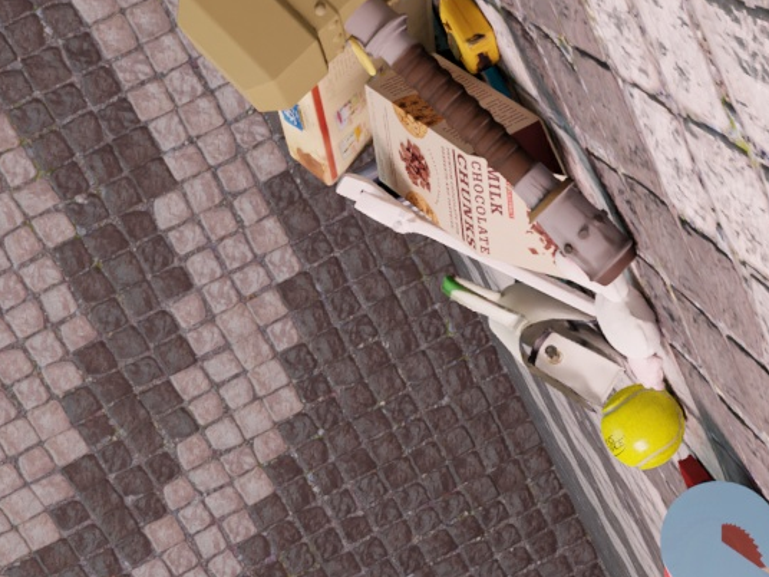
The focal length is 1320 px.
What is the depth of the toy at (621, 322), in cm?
94.2
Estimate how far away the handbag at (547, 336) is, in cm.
120.8
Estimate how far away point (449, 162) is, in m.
0.982
